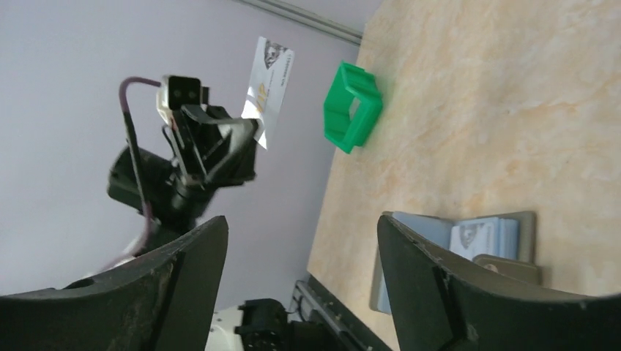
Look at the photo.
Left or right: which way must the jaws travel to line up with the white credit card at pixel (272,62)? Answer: From what I can see, left.
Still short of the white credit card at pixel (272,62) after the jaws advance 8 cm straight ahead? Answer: Yes
